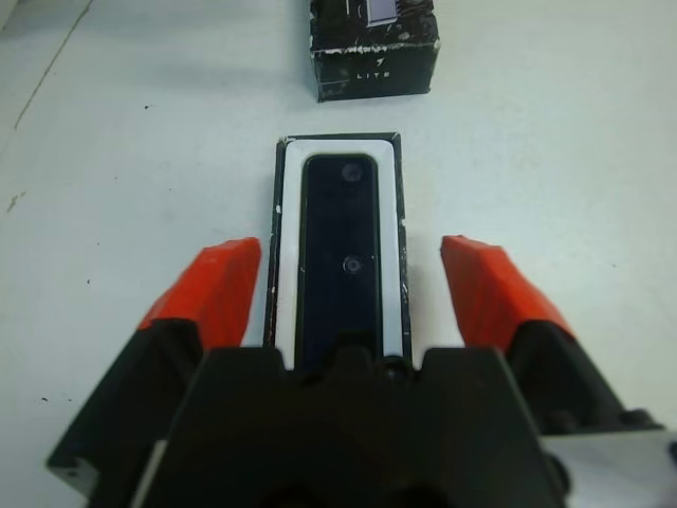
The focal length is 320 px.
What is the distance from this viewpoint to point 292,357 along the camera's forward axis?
102 mm

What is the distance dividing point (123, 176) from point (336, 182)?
0.105 metres

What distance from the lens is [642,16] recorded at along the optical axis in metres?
0.158

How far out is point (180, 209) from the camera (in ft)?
0.460

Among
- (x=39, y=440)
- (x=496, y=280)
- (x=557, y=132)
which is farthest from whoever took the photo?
(x=557, y=132)

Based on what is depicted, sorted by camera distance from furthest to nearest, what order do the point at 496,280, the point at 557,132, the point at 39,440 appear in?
the point at 557,132
the point at 39,440
the point at 496,280

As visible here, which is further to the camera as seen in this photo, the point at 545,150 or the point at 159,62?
the point at 159,62

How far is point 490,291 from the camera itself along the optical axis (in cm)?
8.8

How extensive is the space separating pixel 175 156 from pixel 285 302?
0.097m

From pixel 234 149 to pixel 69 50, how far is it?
0.401 feet

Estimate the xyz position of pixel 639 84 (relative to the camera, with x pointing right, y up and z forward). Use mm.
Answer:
(140, 92, 147)

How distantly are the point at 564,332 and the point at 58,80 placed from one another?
251mm

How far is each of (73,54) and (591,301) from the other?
28.2 centimetres

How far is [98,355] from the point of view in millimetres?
125

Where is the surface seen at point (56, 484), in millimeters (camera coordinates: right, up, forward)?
(-110, -79, 114)

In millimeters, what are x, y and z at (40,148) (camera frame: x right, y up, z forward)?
(-152, 62, 152)

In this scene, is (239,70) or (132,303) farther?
(239,70)

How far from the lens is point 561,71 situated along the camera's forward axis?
0.494ft

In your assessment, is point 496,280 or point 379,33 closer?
point 496,280

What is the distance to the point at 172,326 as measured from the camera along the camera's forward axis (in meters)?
0.071

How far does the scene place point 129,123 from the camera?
0.502ft

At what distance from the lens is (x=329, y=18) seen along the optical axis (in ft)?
0.434

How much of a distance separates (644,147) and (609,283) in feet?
0.225
